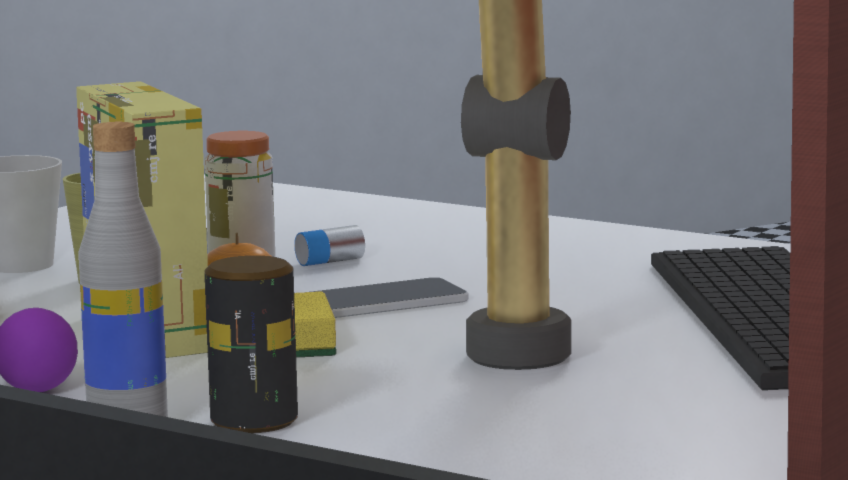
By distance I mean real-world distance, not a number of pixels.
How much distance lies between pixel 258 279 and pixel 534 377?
27.6 cm

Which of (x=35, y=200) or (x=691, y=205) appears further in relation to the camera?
(x=691, y=205)

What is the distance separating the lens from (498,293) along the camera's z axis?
1.942m

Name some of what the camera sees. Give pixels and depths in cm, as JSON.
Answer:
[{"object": "jar", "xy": [239, 190], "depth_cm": 214.3}, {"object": "phone", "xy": [393, 296], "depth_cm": 215.1}]

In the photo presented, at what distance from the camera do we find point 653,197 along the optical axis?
5440 millimetres

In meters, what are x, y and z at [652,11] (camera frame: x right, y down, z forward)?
(0.509, -0.509, 5.347)

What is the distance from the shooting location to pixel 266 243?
216.6cm

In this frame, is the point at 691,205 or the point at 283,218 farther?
the point at 691,205

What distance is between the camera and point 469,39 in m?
5.138

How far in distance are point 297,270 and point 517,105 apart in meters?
0.464

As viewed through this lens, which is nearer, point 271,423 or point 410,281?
point 271,423

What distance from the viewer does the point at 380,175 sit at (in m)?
5.095

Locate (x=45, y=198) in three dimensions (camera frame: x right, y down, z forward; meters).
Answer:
(-0.362, -0.040, 2.297)

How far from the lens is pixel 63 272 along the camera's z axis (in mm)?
2305

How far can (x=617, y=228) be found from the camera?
2.452 m

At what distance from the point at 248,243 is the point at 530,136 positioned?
327 millimetres

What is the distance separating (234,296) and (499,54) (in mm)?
305

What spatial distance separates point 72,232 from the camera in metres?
2.242
